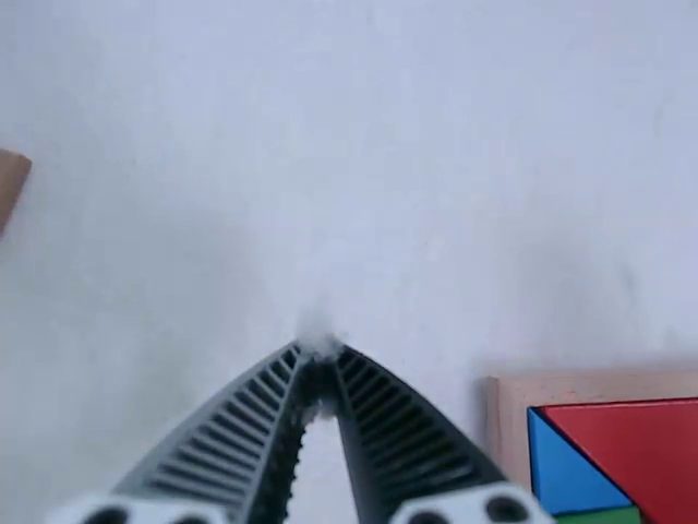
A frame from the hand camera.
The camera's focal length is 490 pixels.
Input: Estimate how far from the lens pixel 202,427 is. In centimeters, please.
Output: 9.4
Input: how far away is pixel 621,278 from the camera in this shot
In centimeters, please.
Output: 18.5
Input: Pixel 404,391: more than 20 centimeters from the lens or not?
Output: nope
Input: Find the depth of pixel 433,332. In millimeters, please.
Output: 173
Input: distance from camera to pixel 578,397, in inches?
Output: 6.7
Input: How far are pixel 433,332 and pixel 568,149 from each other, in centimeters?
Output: 8.8
